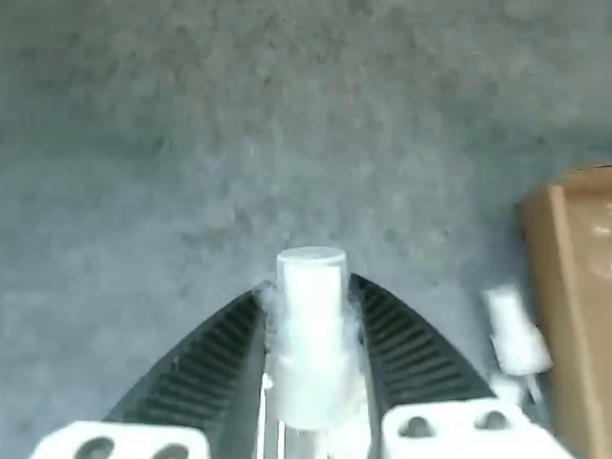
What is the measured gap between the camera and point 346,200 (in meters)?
0.240

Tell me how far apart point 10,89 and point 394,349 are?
0.264 m

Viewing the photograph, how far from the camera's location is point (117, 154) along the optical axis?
252 millimetres

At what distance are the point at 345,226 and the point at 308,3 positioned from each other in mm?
120

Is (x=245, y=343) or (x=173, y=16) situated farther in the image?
(x=173, y=16)

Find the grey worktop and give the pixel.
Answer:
[292, 104]

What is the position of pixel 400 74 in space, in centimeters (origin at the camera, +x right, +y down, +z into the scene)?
(5.0, -8.1, 23.9)

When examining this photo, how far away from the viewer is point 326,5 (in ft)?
0.797

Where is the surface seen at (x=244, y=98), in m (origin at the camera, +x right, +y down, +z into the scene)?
(-0.033, -0.070, 0.246)

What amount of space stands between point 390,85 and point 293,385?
0.171 meters

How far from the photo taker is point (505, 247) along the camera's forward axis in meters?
0.233

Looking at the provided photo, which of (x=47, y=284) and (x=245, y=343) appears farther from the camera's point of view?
(x=47, y=284)

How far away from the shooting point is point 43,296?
0.253 meters

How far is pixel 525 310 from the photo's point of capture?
23.1 cm

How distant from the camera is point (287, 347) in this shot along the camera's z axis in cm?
12.4

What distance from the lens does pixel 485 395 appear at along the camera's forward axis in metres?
0.085

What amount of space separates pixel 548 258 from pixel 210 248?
0.547 ft

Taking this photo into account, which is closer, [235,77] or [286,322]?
[286,322]
